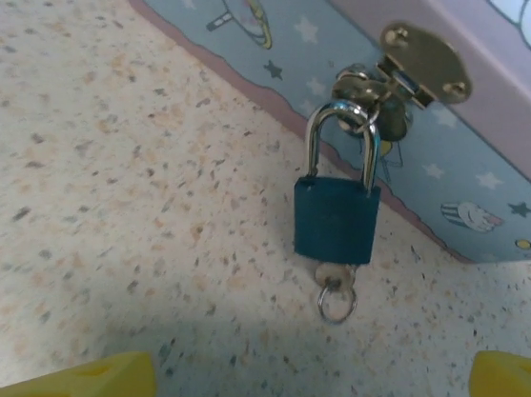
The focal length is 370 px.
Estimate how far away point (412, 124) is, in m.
0.096
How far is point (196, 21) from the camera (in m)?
0.107
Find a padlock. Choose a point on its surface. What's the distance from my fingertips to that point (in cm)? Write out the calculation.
Where the fingertips would meet: pixel (312, 370), depth ≈ 9.3 cm
Padlock: pixel (336, 208), depth ≈ 10.7 cm
Forward = object depth - fingertip depth = 10.7 - 9.3 = 1.4 cm
Right of the fingertips ≈ 0.7 cm
Down from the fingertips ≈ -4.1 cm
Total distance = √(forward² + right² + down²) = √(1.4² + 0.7² + (-4.1)²) = 4.4 cm
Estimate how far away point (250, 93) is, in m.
0.126
